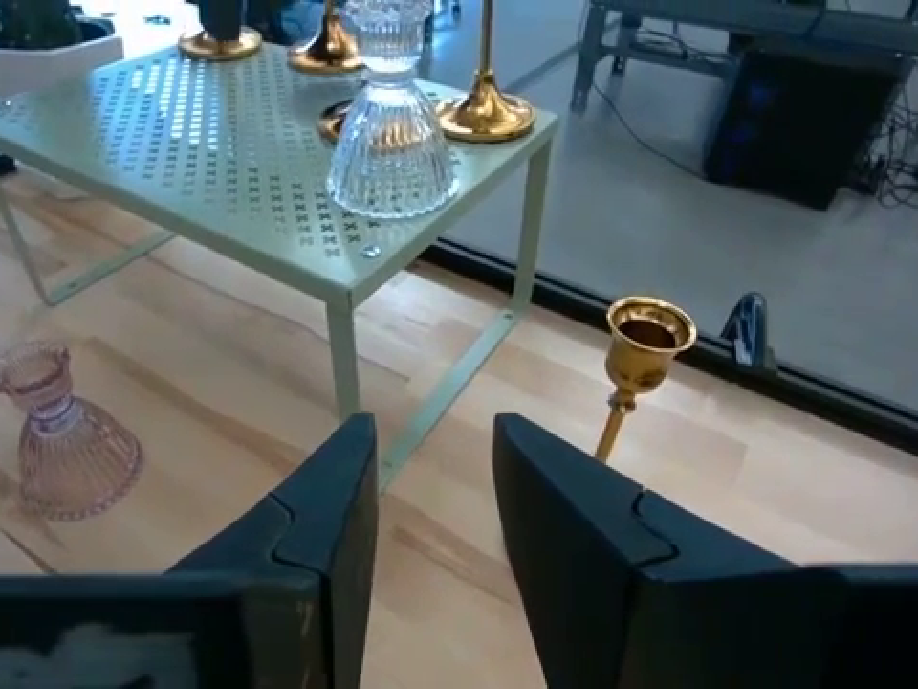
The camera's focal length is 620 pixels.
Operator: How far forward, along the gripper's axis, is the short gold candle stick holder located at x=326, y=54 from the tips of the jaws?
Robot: 37.1 cm.
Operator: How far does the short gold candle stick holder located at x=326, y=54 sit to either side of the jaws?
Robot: Estimate: 5.5 cm left.
